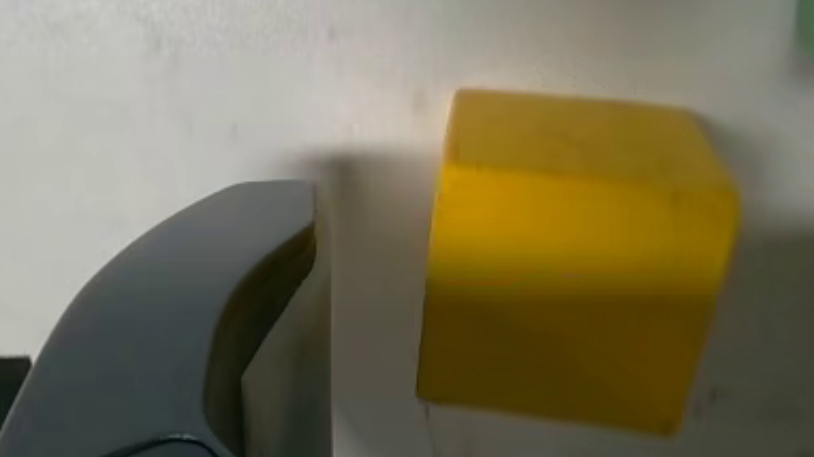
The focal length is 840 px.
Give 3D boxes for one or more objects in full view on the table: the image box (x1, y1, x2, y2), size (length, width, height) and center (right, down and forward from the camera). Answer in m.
1. yellow block: [417, 90, 739, 434], [0.039, 0.039, 0.042], [0.024, 0.002, 0.140] m

